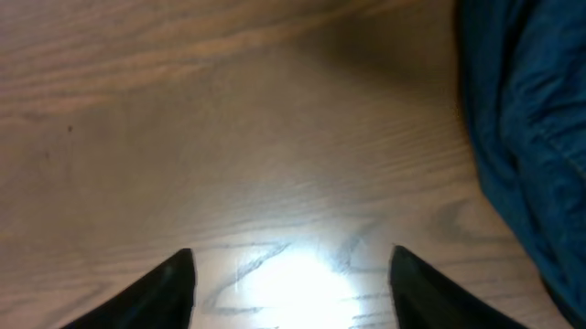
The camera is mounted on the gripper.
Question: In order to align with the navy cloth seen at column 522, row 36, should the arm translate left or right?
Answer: right

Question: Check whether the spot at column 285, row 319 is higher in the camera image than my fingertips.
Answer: no

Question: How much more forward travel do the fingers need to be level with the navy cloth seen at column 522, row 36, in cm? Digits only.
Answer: 16.9

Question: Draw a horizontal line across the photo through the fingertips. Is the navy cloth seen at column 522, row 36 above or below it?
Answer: above

